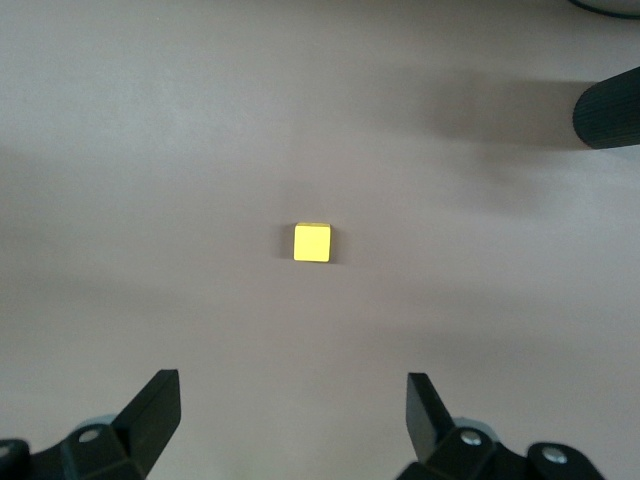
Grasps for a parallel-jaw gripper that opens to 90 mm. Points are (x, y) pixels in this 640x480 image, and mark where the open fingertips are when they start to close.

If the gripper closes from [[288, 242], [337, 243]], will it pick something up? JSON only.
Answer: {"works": true}

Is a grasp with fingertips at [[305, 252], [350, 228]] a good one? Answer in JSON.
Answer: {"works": false, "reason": "finger_hits_object"}

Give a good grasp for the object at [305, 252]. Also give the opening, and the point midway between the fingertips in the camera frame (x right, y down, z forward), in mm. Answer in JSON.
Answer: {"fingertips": [[289, 239], [336, 240]], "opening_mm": 69, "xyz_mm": [-14, -2, 572]}

